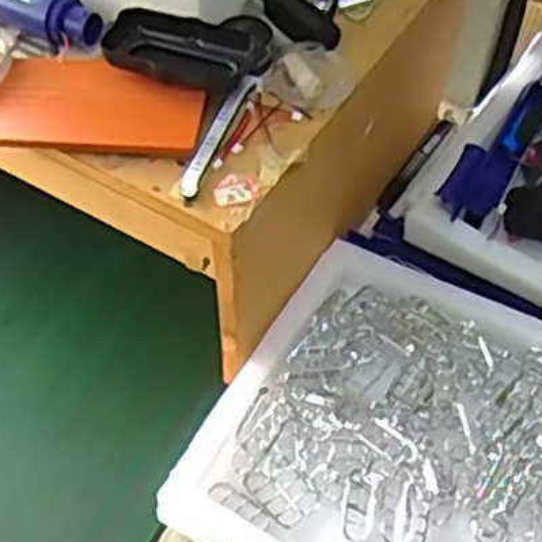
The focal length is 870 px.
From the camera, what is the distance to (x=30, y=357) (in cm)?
77.4

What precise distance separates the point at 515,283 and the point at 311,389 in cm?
19.3

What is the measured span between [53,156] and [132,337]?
23.9 cm

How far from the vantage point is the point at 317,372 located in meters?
0.697

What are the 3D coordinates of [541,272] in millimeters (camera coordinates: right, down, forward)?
(213, 2, 702)

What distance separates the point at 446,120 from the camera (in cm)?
94.2

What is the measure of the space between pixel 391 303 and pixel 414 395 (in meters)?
0.089

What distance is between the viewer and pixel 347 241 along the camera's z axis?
0.782 m

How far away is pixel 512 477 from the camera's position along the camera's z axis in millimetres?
643

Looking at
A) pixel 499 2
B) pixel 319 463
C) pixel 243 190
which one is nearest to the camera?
pixel 243 190

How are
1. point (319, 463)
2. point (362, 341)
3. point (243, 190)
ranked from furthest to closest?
point (362, 341)
point (319, 463)
point (243, 190)

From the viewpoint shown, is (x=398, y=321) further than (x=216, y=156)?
Yes

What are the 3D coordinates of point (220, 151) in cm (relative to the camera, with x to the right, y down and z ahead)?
(-3.5, -8.3, 61.0)

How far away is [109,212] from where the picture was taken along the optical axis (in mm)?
632

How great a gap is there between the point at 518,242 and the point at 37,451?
443 mm

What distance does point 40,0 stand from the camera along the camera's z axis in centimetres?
66.5

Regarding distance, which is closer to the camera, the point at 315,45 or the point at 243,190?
the point at 243,190

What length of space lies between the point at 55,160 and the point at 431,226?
318 millimetres

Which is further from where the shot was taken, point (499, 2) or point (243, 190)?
point (499, 2)

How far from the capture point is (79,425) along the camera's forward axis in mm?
760

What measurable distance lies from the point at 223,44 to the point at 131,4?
0.279 ft

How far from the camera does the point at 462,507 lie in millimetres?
632

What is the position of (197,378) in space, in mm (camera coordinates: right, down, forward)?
(-68, 100, 805)
